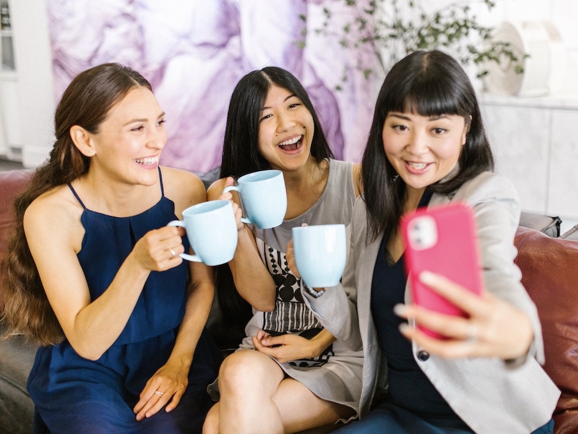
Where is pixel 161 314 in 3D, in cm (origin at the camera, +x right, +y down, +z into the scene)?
(-32, 24, 167)

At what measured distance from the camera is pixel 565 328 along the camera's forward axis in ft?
4.53

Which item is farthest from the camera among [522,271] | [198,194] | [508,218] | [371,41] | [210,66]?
[371,41]

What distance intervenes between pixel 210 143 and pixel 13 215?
144 centimetres

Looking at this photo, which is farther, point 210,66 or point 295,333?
point 210,66

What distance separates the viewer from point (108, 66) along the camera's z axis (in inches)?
60.6

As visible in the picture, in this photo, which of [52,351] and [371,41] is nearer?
[52,351]

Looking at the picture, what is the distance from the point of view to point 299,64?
3.43 meters

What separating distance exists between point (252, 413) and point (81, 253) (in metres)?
0.57

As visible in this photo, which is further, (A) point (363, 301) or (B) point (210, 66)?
(B) point (210, 66)

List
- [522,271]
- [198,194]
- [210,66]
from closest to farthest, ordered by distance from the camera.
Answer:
[522,271]
[198,194]
[210,66]

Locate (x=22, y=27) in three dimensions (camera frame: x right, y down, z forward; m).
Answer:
(-1.36, -0.97, 3.47)

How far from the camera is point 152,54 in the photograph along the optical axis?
9.67 feet

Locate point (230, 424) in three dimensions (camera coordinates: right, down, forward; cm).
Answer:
(-12, 43, 138)

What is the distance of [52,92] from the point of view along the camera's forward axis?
3.61 metres

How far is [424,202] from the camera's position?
1311 millimetres

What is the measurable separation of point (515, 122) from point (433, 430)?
101 inches

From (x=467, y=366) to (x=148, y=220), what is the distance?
34.0 inches

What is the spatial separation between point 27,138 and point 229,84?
4.20 ft

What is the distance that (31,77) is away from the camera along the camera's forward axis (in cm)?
362

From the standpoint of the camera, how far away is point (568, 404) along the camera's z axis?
137 cm

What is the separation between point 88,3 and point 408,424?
2467 mm

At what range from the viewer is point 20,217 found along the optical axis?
166cm
